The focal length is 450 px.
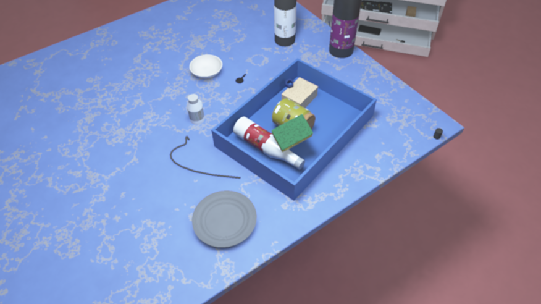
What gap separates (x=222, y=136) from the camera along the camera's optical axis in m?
1.254

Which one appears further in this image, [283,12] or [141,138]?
[283,12]

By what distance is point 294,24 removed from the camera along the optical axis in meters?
1.557

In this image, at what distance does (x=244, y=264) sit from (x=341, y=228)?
989mm

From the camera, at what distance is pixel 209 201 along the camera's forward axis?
119.5 cm

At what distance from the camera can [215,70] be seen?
1.533 m

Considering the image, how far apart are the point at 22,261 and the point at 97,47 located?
83.0 centimetres

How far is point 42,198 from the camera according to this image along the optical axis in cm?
122.5

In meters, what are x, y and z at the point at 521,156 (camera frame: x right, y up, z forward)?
(1.261, -0.020, 2.244)

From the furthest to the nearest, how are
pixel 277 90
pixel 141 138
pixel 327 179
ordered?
pixel 277 90 > pixel 141 138 > pixel 327 179

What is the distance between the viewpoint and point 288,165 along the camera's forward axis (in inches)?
50.28

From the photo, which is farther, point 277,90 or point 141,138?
point 277,90

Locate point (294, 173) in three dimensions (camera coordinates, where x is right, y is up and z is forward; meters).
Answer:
(0.067, -0.060, 1.259)

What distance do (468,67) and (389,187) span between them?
1.051m

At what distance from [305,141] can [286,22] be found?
0.460 meters

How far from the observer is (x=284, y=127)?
1217 mm

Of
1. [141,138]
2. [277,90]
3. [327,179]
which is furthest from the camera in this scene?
[277,90]

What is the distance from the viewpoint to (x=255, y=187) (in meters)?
1.235

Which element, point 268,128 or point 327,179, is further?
point 268,128

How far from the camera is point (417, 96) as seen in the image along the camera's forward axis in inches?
56.93

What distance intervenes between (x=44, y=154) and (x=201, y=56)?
23.15 inches

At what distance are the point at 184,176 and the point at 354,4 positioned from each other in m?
0.748

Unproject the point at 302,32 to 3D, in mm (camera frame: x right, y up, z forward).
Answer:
(121, 444, 1663)
